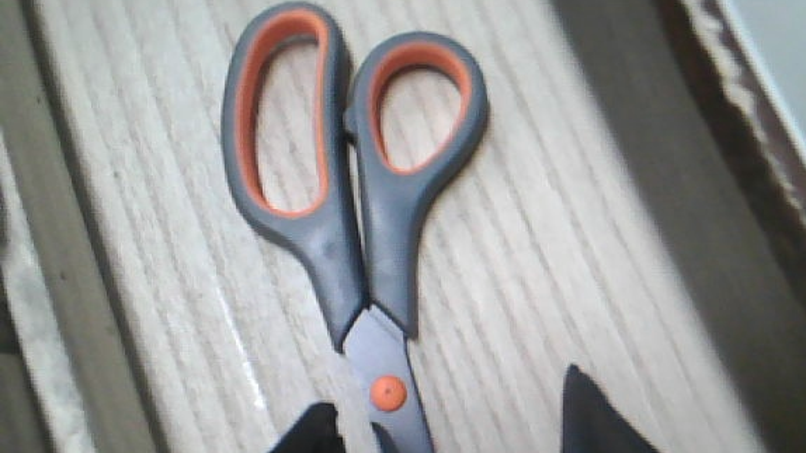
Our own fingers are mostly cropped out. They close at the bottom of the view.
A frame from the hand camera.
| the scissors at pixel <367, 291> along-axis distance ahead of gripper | 3 in |
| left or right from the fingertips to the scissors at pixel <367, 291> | left |
